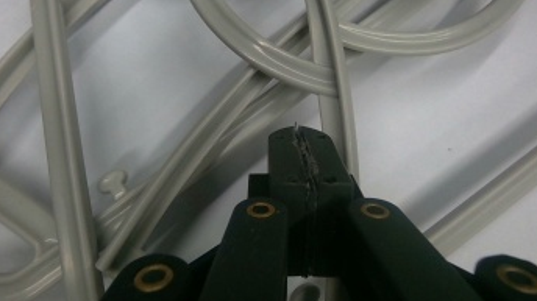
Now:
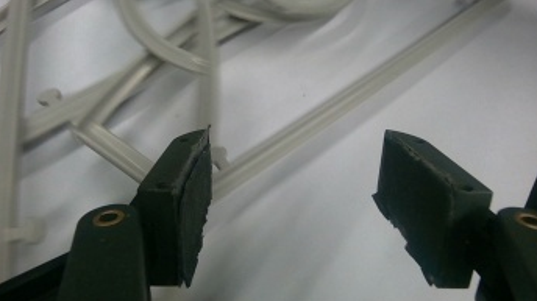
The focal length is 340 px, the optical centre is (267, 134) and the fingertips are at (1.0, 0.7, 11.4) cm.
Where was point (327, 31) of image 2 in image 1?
[459, 52]
